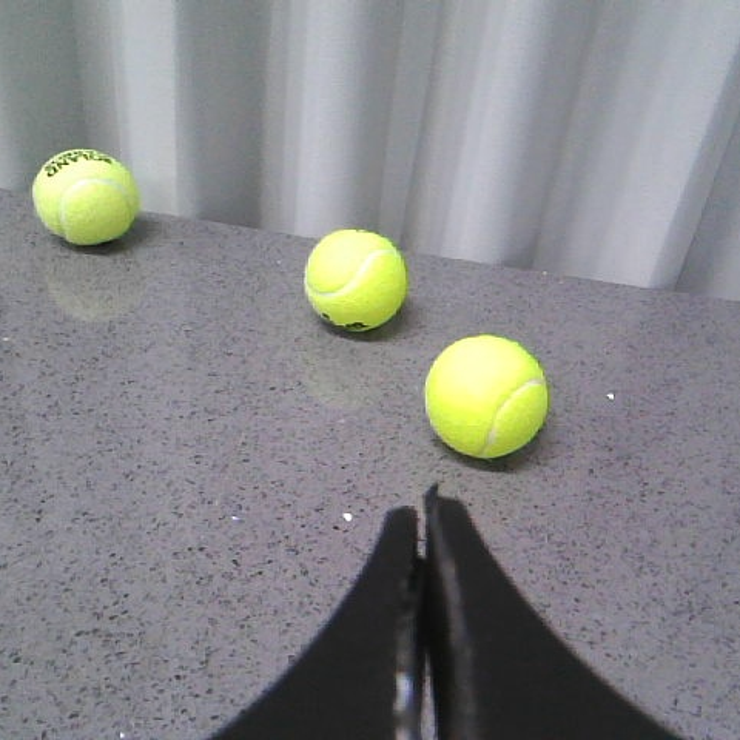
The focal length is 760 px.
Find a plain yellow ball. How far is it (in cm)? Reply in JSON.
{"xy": [484, 384], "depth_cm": 38.9}
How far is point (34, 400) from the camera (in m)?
0.411
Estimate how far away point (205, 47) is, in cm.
55.6
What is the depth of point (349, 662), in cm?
7.3
